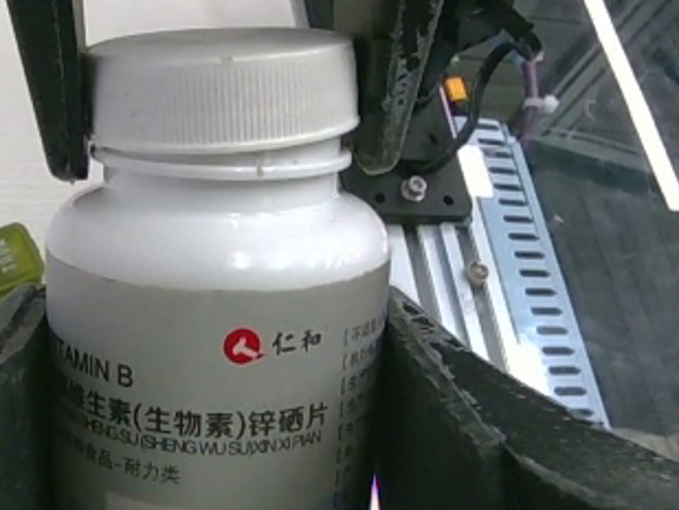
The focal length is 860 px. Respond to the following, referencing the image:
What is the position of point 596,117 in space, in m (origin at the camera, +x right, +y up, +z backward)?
(0.157, 0.086, -0.555)

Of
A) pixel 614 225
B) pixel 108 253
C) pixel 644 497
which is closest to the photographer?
pixel 644 497

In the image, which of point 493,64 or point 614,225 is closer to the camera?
point 493,64

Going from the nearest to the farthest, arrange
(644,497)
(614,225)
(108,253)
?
(644,497) → (108,253) → (614,225)

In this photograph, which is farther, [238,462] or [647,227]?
[647,227]

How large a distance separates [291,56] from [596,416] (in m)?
0.380

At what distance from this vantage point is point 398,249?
0.456 metres

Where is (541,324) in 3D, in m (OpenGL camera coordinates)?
(0.102, -0.035, -0.464)

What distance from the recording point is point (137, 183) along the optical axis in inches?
4.30

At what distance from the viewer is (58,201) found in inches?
15.64

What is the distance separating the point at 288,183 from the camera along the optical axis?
112 mm

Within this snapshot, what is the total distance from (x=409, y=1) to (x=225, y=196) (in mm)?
34

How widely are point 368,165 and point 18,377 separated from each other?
0.189ft

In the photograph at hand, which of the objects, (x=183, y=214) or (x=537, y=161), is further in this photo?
(x=537, y=161)

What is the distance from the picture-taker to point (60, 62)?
10.4 cm

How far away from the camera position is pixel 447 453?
0.317 feet

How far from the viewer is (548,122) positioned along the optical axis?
0.539m

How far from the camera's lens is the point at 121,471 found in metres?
0.113

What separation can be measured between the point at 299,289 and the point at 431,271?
0.351m

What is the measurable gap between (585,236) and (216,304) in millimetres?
427

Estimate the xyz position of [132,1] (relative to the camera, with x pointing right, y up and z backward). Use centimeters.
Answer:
(-11.7, 14.4, -47.2)

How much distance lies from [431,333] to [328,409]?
0.059 ft

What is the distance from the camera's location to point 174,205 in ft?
0.354
